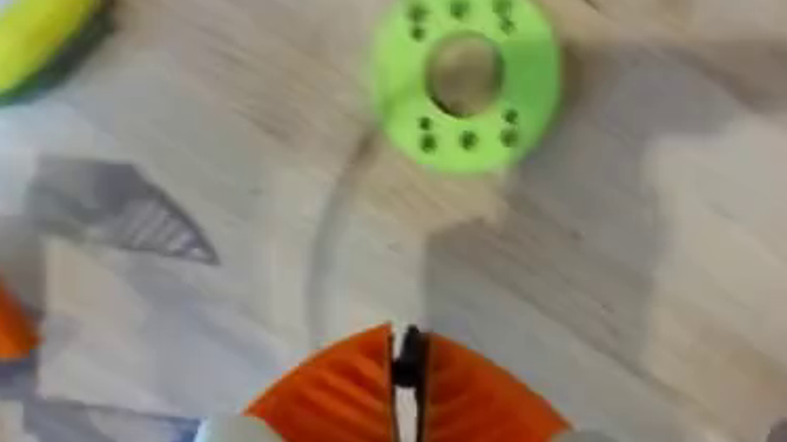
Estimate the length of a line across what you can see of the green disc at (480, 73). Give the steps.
Real span ≈ 8.6 cm
Edges: (373, 73), (560, 73)
Apparent span = 560 - 373 = 187 px
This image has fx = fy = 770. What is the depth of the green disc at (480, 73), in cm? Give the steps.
Depth = focal length · real span / apparent span = 770 · 8.6 / 187 = 35.4 cm
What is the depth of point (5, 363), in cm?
44.2
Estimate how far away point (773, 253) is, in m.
0.383
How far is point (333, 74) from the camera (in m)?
0.379
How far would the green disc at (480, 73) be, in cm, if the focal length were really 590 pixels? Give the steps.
Depth = focal length · real span / apparent span = 590 · 8.6 / 187 = 27.1 cm
